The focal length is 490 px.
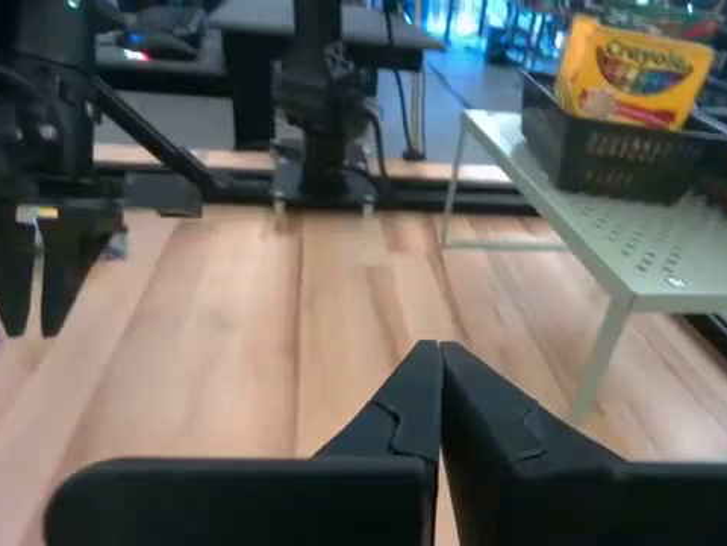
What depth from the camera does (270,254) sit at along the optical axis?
0.520 meters

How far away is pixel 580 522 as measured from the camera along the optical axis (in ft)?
0.128

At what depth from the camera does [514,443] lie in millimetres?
60

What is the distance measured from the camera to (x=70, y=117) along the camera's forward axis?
0.943 feet

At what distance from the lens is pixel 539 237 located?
1.989 feet

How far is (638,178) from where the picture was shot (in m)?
0.311

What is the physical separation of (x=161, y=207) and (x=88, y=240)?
0.199 ft

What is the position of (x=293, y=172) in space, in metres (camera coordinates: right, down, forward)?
(-0.089, -0.130, 0.643)

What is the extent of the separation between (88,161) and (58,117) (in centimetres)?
4.1

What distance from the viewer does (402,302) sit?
46.5 centimetres

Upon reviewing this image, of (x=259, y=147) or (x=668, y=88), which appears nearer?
(x=668, y=88)

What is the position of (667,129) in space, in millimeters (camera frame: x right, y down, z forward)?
(187, -88, 287)

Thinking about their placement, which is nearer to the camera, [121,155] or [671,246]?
[671,246]

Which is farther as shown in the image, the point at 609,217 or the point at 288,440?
the point at 288,440

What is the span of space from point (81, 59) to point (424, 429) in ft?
1.066

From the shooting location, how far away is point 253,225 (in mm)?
571

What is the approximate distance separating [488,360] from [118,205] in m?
0.292
